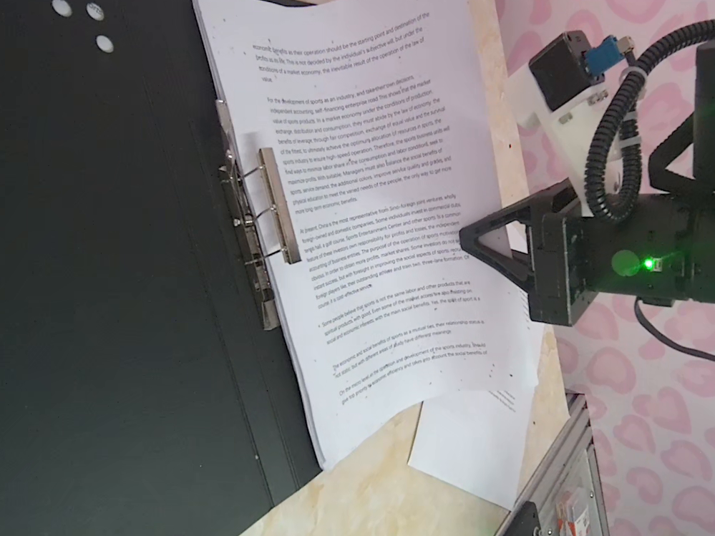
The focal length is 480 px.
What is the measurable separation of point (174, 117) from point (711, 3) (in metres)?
0.561

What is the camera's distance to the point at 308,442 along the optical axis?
34.1 centimetres

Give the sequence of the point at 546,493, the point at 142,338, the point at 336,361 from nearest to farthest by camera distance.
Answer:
the point at 142,338
the point at 336,361
the point at 546,493

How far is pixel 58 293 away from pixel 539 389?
53.4 cm

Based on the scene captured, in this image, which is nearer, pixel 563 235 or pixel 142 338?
pixel 563 235

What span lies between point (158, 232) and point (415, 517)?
1.000 feet

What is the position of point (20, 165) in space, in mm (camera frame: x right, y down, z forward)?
(-152, -43, 248)

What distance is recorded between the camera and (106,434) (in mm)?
258

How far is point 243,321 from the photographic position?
1.034ft

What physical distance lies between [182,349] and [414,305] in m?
0.205

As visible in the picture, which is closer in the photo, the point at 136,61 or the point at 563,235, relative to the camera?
the point at 563,235

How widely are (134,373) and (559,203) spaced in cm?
25.5

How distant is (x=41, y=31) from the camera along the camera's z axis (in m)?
0.260

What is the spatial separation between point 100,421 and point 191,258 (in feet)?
0.301

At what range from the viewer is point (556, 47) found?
0.255 meters

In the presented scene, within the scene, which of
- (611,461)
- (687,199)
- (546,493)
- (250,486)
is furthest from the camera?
(611,461)

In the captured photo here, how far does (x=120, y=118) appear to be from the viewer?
0.917 ft

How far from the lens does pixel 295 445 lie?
33.2cm

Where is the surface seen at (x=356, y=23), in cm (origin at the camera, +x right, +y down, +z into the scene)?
(0.2, -17.3, 38.0)

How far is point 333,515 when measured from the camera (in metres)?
0.351

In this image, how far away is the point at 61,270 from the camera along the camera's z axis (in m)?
0.253

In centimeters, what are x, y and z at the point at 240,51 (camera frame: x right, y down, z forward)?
(-7.3, -13.1, 33.5)

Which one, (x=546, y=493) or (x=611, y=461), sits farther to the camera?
(x=611, y=461)
